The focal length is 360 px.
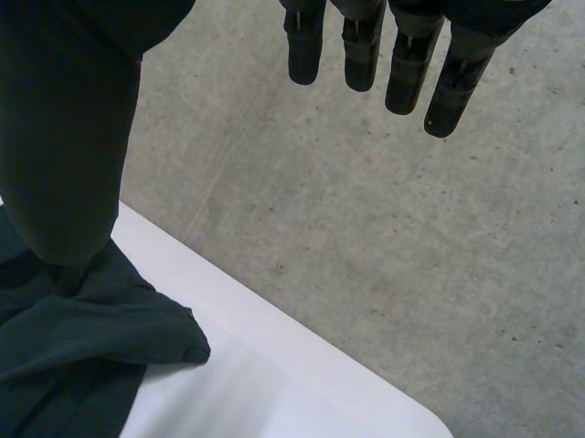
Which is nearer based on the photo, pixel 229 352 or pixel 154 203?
pixel 229 352

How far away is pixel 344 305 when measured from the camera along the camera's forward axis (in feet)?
2.347

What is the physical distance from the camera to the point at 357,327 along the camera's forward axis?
71.5 cm

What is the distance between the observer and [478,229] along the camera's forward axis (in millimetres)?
642

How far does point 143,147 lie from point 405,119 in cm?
53.4

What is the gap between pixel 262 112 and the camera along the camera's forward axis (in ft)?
2.296

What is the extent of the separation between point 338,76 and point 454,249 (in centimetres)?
38.3

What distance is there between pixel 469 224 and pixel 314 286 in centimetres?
31.0

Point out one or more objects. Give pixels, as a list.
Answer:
- shorts (83, 347)

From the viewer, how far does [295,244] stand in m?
0.722

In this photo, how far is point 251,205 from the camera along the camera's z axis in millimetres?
731

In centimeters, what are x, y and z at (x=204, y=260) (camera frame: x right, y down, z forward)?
(-17.9, 9.4, 75.8)

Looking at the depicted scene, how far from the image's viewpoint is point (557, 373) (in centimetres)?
64.4

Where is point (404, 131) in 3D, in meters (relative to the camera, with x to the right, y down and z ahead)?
(0.208, -0.152, 0.648)

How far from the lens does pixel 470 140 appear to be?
2.049ft

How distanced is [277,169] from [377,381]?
45.5 cm
